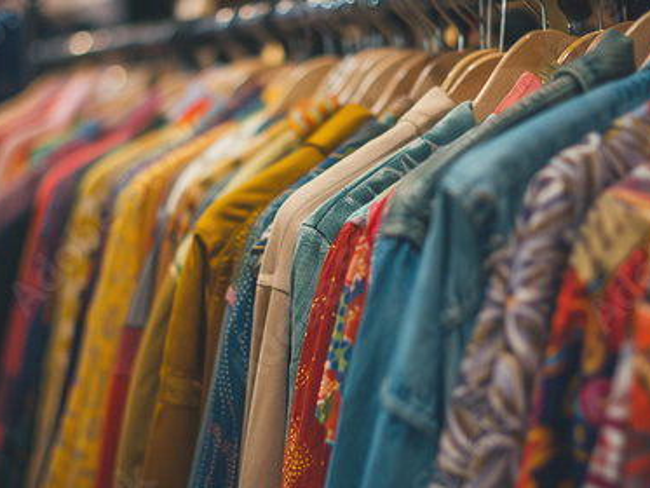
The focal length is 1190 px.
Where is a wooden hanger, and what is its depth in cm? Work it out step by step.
Pixel: (520, 63)
Edges: (473, 107), (561, 32)
Span in pixels = sqrt((561 - 473)^2 + (107 - 32)^2) = 116 px
Real span ≈ 17.1 cm
Distance from the camera = focal length * real span / span in pixels = 1190 * 17.1 / 116 = 175.4 cm
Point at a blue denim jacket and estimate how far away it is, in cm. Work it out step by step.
Pixel: (344, 210)
Edges: (288, 415), (459, 105)
Span in pixels = sqrt((459 - 288)^2 + (415 - 105)^2) = 354 px
Real span ≈ 49.3 cm
Distance from the camera = focal length * real span / span in pixels = 1190 * 49.3 / 354 = 165.7 cm
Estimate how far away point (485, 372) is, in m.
1.335
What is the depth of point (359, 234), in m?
1.566
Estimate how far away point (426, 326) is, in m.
1.373
